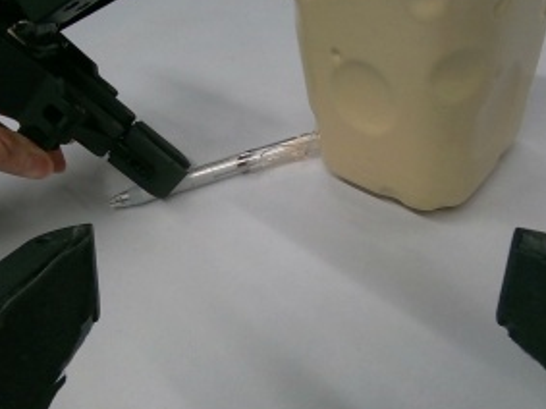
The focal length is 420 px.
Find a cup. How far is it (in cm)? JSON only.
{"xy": [415, 81], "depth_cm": 14.7}
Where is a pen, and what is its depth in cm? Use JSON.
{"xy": [251, 159], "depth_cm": 25.0}
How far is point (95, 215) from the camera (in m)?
0.262
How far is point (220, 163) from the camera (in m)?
0.253
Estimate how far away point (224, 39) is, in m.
0.386
